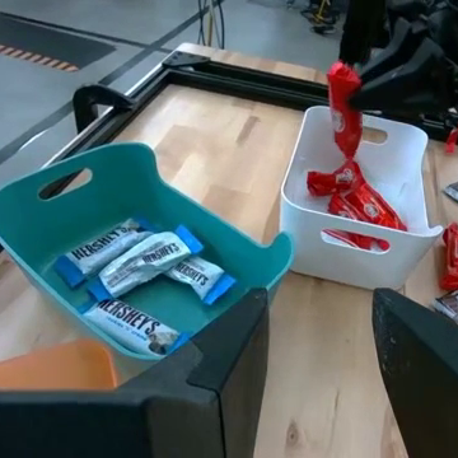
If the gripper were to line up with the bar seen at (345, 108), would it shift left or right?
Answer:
My answer: right.
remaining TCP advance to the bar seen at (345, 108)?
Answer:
It's 25.5 cm.
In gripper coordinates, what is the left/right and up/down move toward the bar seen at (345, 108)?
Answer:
Move the gripper 3.9 cm to the right and 3.6 cm up.
